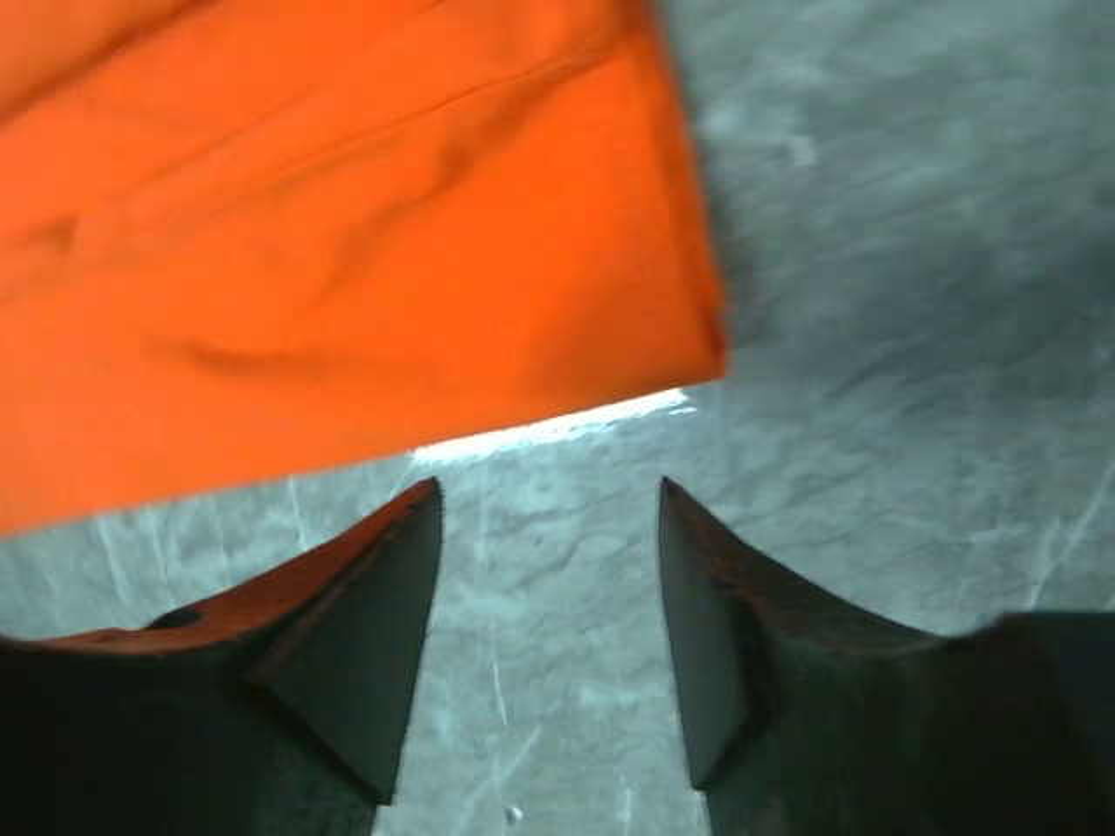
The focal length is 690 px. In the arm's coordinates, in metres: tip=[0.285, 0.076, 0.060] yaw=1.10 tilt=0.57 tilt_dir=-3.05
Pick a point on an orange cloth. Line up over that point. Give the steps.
Orange cloth: at (316, 234)
Spot straight below the gripper: (611, 415)
Offset right in the image ≈ -0.081 m
Offset up in the image ≈ 0.047 m
Image right, in the arm's axes = (cos(yaw), sin(yaw)) = (cos(1.10), sin(1.10)) = (0.454, 0.891)
Image up, in the arm's axes = (-sin(yaw), cos(yaw)) = (-0.891, 0.454)
Move = offset right · image right + offset up · image up = -0.081 · (0.454, 0.891) + 0.047 · (-0.891, 0.454) = (-0.079, -0.051) m
Goal = tip + move = (0.285, 0.076) + (-0.079, -0.051) = (0.206, 0.025) m
Distance to move = √((-0.079)² + (-0.051)²) = 0.094 m
Lined up already (within 0.02 m)? 0.094 ≥ 0.02, so no
